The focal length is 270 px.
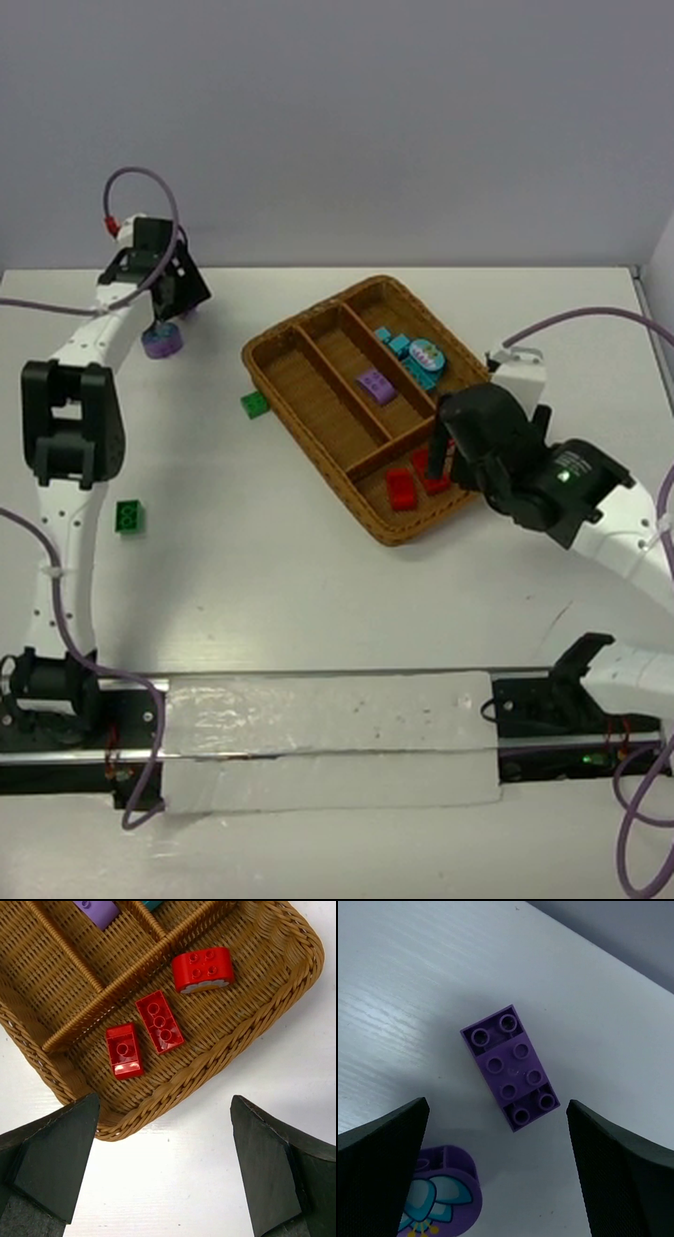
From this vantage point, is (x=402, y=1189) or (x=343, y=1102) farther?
(x=343, y=1102)

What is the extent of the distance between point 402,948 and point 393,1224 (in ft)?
0.429

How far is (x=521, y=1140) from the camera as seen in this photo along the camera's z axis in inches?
6.69

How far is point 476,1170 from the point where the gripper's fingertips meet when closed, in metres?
0.047

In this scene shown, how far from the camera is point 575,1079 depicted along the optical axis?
0.567 ft

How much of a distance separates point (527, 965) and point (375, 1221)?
0.467 feet

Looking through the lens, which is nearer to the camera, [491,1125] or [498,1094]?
[498,1094]

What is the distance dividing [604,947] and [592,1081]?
0.083m

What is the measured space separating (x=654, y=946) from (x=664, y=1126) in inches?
4.69

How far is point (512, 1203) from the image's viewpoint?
0.173 meters

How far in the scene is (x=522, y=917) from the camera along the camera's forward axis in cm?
15.5

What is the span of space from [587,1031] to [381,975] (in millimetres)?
123

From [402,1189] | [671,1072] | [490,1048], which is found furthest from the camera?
[671,1072]

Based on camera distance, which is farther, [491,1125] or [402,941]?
[491,1125]

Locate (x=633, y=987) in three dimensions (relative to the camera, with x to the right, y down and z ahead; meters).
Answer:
(0.081, -0.052, 0.174)

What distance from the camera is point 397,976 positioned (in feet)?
0.477

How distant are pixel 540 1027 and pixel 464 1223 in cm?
11.4

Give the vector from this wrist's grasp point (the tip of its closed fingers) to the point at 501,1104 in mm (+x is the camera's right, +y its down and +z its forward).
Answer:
(3, 0, -4)

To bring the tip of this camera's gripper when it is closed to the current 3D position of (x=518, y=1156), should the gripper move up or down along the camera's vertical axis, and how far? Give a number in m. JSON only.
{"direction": "down", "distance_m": 0.036}

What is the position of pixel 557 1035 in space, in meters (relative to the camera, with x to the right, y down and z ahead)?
(0.031, -0.020, 0.167)

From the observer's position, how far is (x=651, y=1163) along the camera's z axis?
0.215ft

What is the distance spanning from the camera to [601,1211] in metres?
0.095

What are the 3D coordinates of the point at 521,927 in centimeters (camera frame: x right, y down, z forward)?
(0.9, -8.0, 15.5)

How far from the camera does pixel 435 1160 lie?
143 millimetres

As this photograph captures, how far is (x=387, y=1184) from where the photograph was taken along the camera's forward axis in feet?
0.332

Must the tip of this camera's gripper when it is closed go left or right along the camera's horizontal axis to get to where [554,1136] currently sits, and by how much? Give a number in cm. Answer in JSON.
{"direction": "right", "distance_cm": 3.6}

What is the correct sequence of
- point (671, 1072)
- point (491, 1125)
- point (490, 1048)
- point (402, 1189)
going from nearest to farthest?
point (402, 1189)
point (490, 1048)
point (491, 1125)
point (671, 1072)
